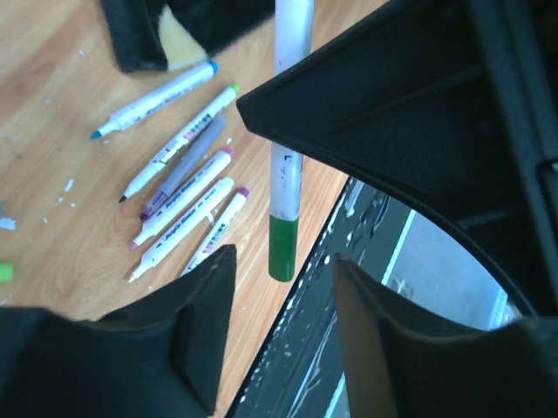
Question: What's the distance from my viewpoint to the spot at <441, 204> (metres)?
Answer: 0.10 metres

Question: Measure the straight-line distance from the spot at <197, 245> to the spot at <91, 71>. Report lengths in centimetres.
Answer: 15 centimetres

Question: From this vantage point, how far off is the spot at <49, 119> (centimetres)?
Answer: 22 centimetres

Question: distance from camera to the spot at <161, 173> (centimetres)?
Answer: 26 centimetres

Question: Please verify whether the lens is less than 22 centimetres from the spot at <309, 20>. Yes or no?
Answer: yes

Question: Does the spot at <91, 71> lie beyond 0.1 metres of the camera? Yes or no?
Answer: yes

